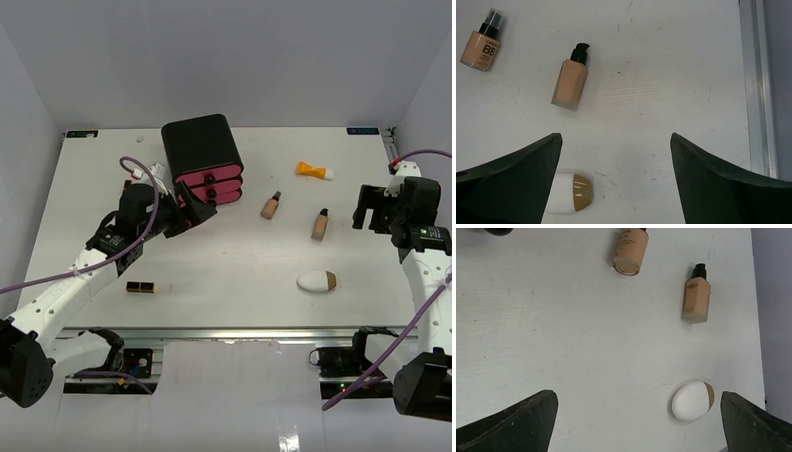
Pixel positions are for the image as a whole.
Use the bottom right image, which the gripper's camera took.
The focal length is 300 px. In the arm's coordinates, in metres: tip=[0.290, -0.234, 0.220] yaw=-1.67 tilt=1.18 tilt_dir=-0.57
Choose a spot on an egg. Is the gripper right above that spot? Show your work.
Egg: at (693, 400)
Going straight down, the gripper lands at: (486, 392)
Offset right in the picture ≈ 0.310 m
Offset up in the picture ≈ -0.012 m
Picture right, in the arm's axes = (cos(yaw), sin(yaw)) = (cos(-1.67), sin(-1.67)) = (-0.099, -0.995)
Picture up, in the arm's axes = (-sin(yaw), cos(yaw)) = (0.995, -0.099)
Move = offset right × picture right + offset up × picture up = 0.310 × (-0.099, -0.995) + (-0.012) × (0.995, -0.099) = (-0.043, -0.307) m
Goal = tip + move = (0.290, -0.234) + (-0.043, -0.307) = (0.247, -0.541) m
Distance to move = √((-0.043)² + (-0.307)²) = 0.310 m
Lined up (within 0.02 m)? 0.310 ≥ 0.02, so no
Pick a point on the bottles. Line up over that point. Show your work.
Bottles: at (631, 247)
Going straight down, the gripper lands at: (486, 392)
Offset right in the picture ≈ 0.145 m
Offset up in the picture ≈ 0.180 m
Picture right, in the arm's axes = (cos(yaw), sin(yaw)) = (cos(-1.67), sin(-1.67)) = (-0.099, -0.995)
Picture up, in the arm's axes = (-sin(yaw), cos(yaw)) = (0.995, -0.099)
Move = offset right × picture right + offset up × picture up = 0.145 × (-0.099, -0.995) + 0.180 × (0.995, -0.099) = (0.165, -0.162) m
Goal = tip + move = (0.290, -0.234) + (0.165, -0.162) = (0.455, -0.396) m
Distance to move = √(0.165² + (-0.162)²) = 0.231 m
Lined up to begin with (within 0.02 m)? 0.231 ≥ 0.02, so no
